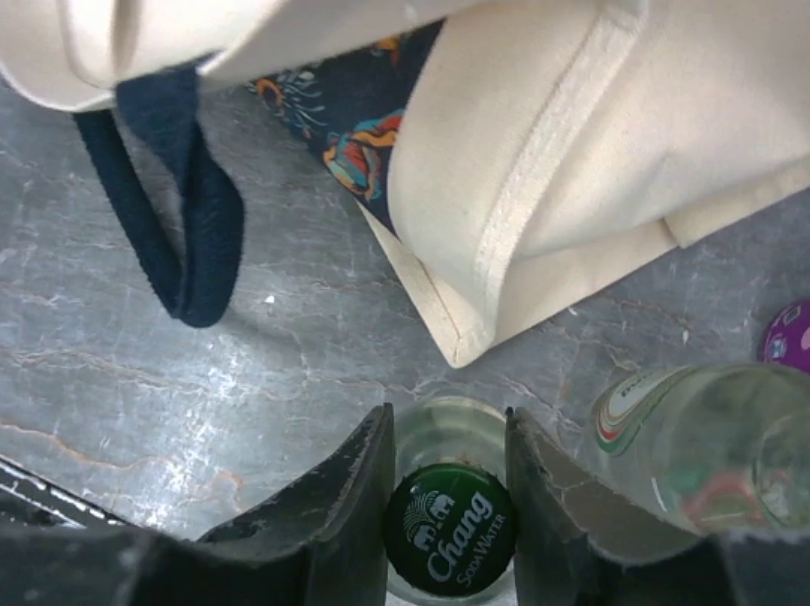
(1) Which way must the canvas bag near (581,138) move to be centred horizontally in the photo, right or left? Return JSON.
Solution: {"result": "left"}
(2) Answer right or left: which side of the Chang bottle near (731,445) is the gripper on in the image? Return JSON.
Solution: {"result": "left"}
(3) To keep away from the navy handle near (154,103), should the gripper head left or head right? Return JSON.
Solution: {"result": "right"}
(4) Considering only the image's vertical axis, to reach the canvas bag near (581,138), which way does the Chang bottle near (731,445) need to move? Return JSON.
Solution: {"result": "up"}
